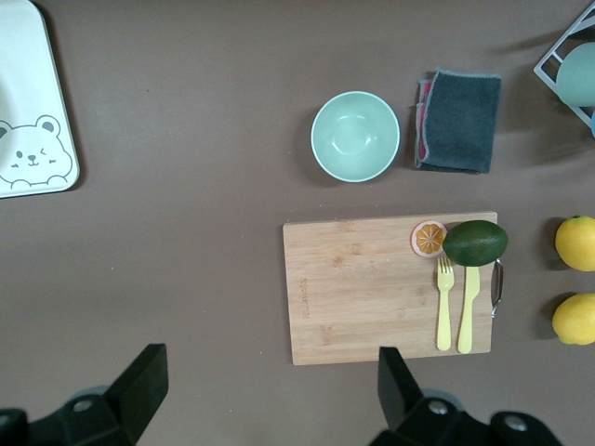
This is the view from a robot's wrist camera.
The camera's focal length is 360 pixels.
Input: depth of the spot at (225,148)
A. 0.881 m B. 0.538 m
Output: B
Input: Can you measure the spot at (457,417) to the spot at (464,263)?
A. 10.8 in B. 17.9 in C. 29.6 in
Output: B
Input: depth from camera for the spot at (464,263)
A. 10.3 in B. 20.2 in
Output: B
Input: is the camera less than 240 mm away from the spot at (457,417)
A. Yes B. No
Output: A
